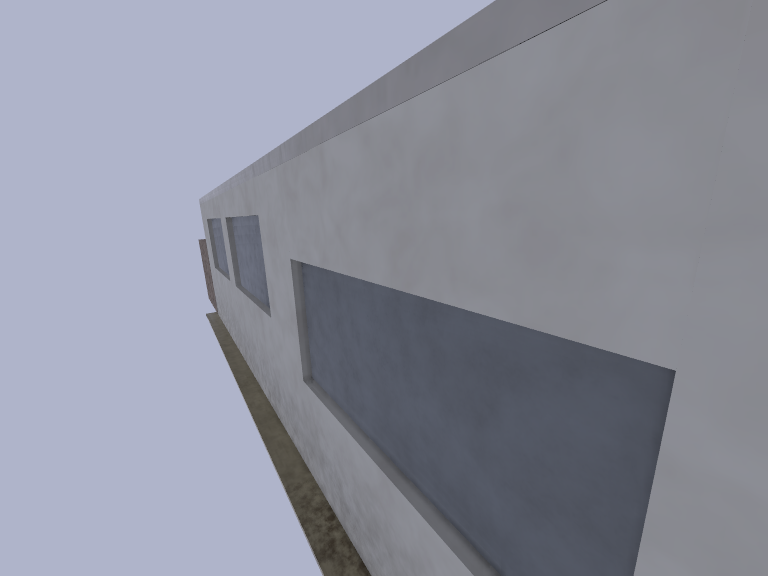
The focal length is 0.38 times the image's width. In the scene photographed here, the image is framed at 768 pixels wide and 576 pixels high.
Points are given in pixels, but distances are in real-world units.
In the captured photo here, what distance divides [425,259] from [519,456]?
0.883 m

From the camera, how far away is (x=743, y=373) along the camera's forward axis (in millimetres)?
619

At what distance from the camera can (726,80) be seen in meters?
0.576

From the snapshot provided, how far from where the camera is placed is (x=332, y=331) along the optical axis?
8.453ft

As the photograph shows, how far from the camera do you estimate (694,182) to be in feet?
2.073

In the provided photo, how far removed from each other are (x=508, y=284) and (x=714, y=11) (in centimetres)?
70.8

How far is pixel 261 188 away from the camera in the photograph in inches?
129.00

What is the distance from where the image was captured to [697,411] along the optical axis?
0.686 meters

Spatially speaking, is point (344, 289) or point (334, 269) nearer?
point (334, 269)

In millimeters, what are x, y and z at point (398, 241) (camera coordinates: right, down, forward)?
(70, -224, 1476)

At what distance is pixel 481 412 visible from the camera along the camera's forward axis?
4.430 feet

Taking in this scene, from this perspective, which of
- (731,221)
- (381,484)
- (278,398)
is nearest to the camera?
(731,221)

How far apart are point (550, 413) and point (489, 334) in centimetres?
34.2

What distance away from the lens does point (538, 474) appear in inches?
45.82

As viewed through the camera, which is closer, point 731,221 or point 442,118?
point 731,221

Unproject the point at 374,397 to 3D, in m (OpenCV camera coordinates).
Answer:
(-0.067, 0.770, 2.151)

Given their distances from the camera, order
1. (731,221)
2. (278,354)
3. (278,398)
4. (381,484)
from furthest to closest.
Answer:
(278,398) > (278,354) > (381,484) > (731,221)

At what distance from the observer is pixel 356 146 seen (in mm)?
1642

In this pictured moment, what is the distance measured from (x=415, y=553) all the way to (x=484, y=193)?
2.074m

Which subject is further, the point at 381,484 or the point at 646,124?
the point at 381,484

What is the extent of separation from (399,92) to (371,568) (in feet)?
10.806

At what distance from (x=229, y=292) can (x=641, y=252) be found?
7.130m

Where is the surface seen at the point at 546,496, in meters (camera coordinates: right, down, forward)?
(0.611, 0.784, 1.151)
